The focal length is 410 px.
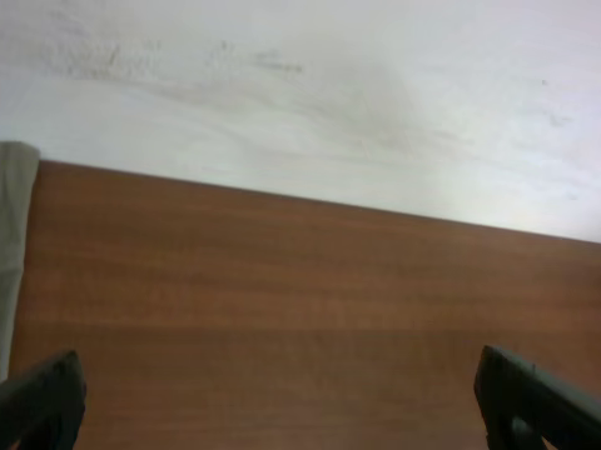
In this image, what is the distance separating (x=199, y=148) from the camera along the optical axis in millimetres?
375

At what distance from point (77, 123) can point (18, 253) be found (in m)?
0.115

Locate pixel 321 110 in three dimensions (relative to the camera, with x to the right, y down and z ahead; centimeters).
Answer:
(1.7, -9.8, 34.9)

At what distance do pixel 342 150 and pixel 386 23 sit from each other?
141 millimetres

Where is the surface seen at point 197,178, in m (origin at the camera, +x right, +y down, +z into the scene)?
(-0.107, -0.049, 0.417)

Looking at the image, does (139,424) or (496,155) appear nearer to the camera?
(139,424)

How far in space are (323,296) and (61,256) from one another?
0.252 meters

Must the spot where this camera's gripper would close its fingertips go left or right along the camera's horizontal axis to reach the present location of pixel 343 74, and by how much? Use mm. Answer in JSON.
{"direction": "right", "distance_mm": 38}

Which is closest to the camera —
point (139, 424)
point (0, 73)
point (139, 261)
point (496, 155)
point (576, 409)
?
point (576, 409)

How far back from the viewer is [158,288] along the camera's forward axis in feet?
1.177

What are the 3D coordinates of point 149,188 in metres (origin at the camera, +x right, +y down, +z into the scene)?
(-0.150, -0.037, 0.397)

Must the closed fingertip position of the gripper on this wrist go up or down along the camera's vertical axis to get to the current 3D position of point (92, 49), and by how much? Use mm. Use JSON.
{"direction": "up", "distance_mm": 153}

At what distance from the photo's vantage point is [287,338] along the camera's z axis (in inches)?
15.50

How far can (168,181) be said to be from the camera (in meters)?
0.409

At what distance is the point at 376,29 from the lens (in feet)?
0.929

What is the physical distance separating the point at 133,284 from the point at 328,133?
0.727 ft

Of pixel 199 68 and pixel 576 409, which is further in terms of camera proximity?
pixel 199 68

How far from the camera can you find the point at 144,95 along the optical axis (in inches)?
12.20

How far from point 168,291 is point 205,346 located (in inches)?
2.35

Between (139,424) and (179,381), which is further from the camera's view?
(179,381)

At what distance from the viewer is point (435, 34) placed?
11.50 inches

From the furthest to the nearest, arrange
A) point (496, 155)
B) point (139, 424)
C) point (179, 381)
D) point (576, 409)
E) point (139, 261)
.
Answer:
point (496, 155) → point (139, 261) → point (179, 381) → point (139, 424) → point (576, 409)

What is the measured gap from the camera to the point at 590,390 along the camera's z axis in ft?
1.831

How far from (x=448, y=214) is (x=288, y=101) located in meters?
0.322

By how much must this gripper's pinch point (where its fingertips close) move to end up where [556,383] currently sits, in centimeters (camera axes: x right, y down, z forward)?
(5.1, -0.5, -2.1)

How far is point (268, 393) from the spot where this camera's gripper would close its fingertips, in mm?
293

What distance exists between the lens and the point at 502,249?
1.993 feet
